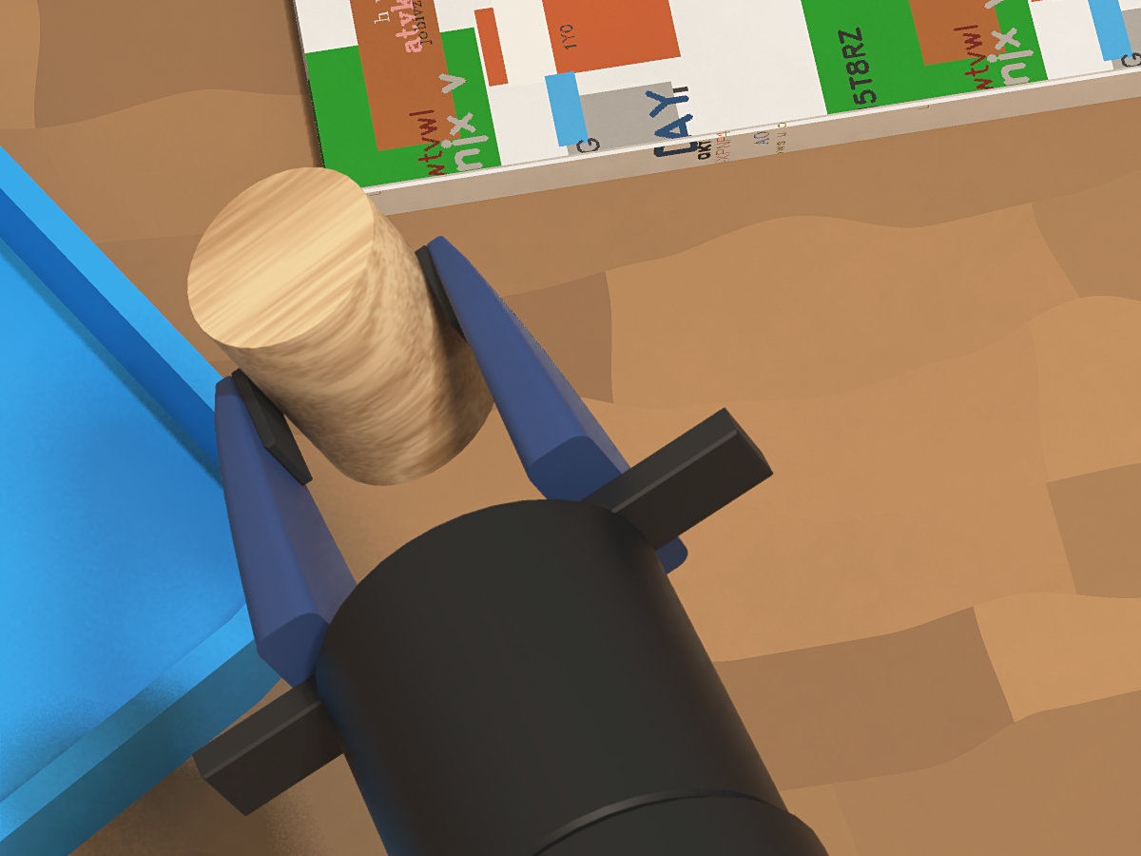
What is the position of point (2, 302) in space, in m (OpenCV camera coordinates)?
(-0.129, -0.028, 1.105)

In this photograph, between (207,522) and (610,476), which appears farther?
(207,522)

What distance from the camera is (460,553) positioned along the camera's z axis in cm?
74.4

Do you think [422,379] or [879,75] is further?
[879,75]

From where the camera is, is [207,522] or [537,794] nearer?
[537,794]

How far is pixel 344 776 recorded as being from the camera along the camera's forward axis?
1.06m

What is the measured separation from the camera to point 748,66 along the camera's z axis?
44.16 inches

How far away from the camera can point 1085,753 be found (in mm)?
1061

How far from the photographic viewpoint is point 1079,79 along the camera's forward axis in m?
1.12

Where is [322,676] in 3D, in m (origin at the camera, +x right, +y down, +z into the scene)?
(-0.039, 0.039, 0.759)

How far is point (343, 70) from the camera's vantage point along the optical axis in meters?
1.12

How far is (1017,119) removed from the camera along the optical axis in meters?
1.13

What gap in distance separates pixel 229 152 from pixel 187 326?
4.6cm

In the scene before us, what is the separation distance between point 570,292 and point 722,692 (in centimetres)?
37.6

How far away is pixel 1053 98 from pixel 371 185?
0.525 ft

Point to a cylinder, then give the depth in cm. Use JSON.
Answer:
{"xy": [338, 326], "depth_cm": 79.2}

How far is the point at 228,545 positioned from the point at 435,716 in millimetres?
354

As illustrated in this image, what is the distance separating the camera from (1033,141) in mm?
1128
